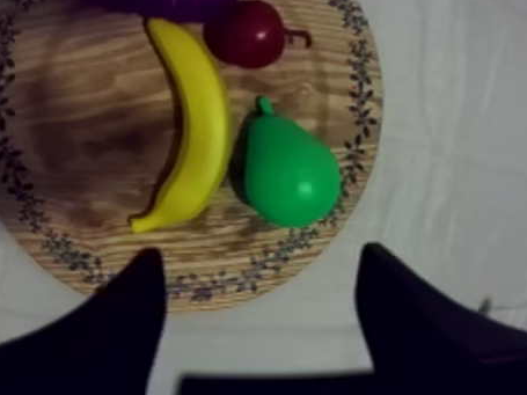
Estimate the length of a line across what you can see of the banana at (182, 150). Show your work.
Physical size ≈ 13.2 cm
Edges: (176, 223), (193, 36)
Size in the image = sqrt((193 - 176)^2 + (223 - 36)^2) = 188 px
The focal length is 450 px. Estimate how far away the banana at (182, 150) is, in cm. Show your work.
Distance from the camera = focal length * physical size / size in the image = 450 * 13.2 / 188 = 31.6 cm
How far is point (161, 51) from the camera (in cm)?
29.9
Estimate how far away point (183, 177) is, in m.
0.31
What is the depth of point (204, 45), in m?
0.30
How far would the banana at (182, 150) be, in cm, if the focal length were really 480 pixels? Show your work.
Distance from the camera = focal length * physical size / size in the image = 480 * 13.2 / 188 = 33.7 cm
